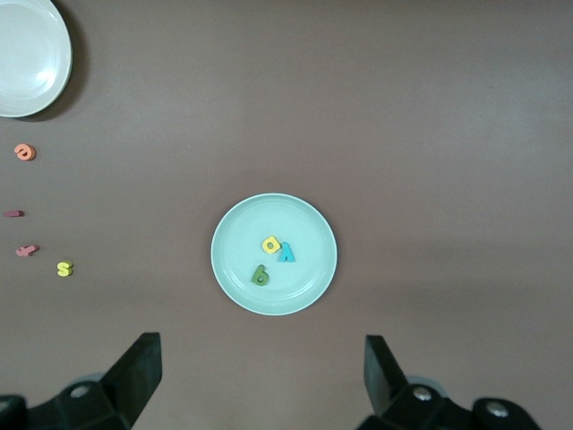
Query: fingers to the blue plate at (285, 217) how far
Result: 39.3 centimetres
